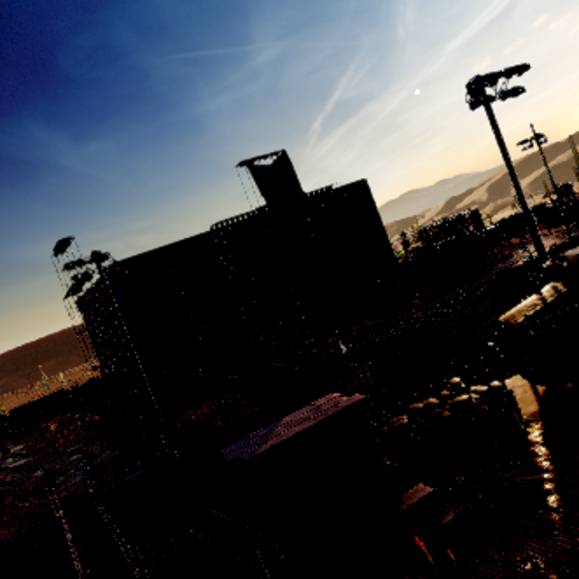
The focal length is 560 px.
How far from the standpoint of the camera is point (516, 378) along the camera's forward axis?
867 inches

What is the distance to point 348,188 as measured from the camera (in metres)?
50.5

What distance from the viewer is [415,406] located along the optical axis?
18.8 m

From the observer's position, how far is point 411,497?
46.6 ft

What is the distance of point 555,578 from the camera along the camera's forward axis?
35.9 feet

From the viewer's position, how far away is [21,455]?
45275mm

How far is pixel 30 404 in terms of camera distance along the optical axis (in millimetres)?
61455
